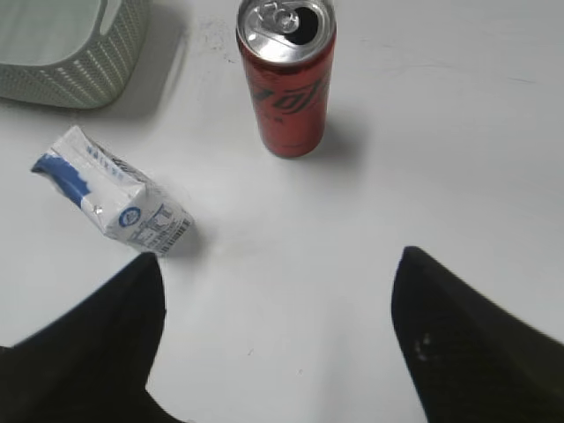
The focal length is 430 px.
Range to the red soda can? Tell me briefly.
Roughly 23.0 centimetres.
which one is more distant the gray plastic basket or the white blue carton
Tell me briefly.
The gray plastic basket is deeper.
